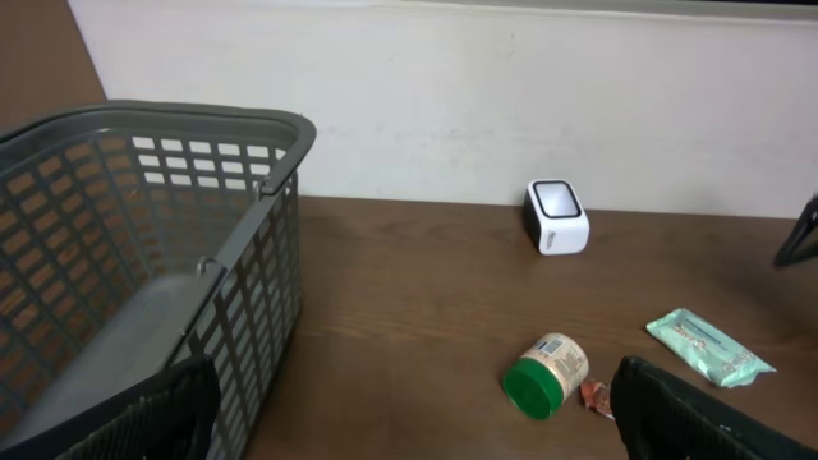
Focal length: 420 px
Along the approach axis only, how far from the fingertips to the barcode located at (550, 346)? No need to be exact. Use a full sentence.
To be level with the barcode located at (550, 346), the gripper must still advance 12 inches.
Right or left: which way to slide the gripper toward the barcode located at (550, 346)? Use a full sentence.
Relative to the gripper, the barcode located at (550, 346) is on the right.
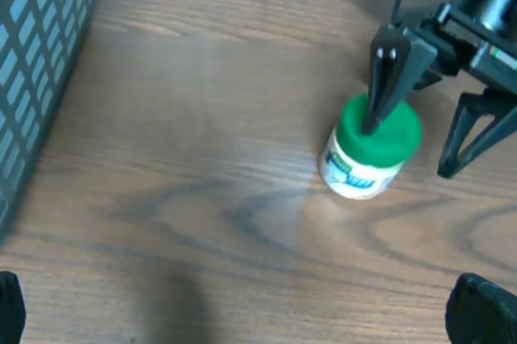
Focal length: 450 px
Along the approach axis only, how far from the fingertips to the bottle located at (364, 158)? No need to be exact. Use a full sentence.
To be level with the bottle located at (364, 158), the gripper must still advance 9 inches.
Right or left: which way to slide the gripper toward the bottle located at (364, 158)? Use a full sentence.
Relative to the gripper, the bottle located at (364, 158) is on the right.
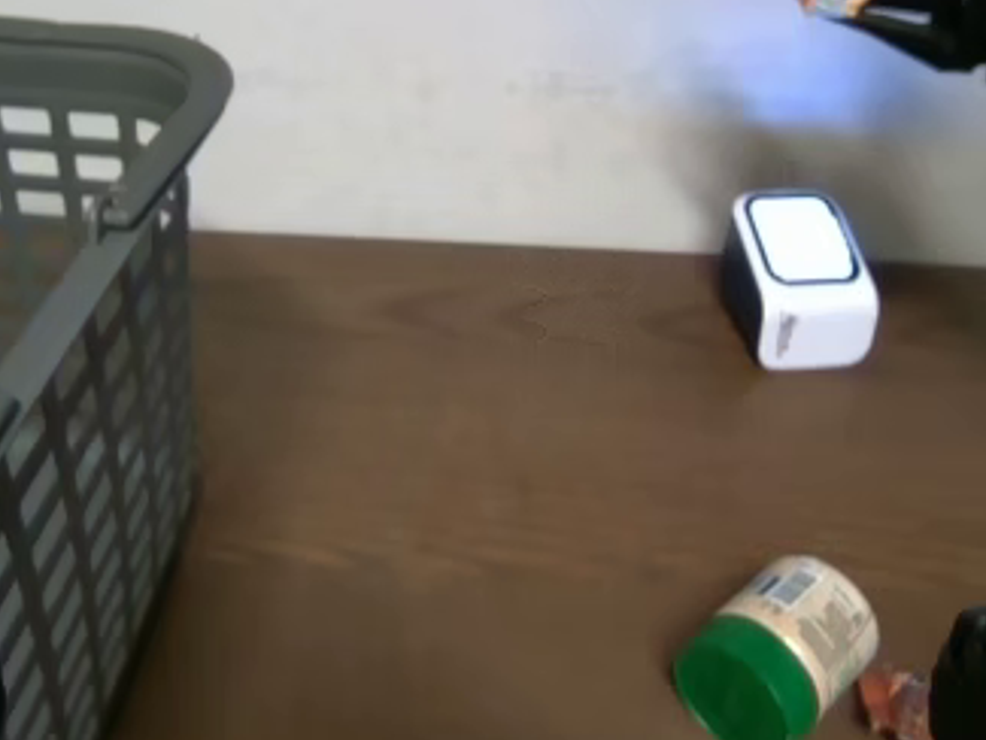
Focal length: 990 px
Along the approach axis only, how far from the fingertips to the barcode located at (787, 586)? No need to be exact. Use a full sentence.
To be level with the barcode located at (787, 586), the gripper must still advance 12 inches.
Right or left: which way to slide the gripper toward the barcode located at (787, 586)? Use a full sentence.
Relative to the gripper, the barcode located at (787, 586) is on the right.
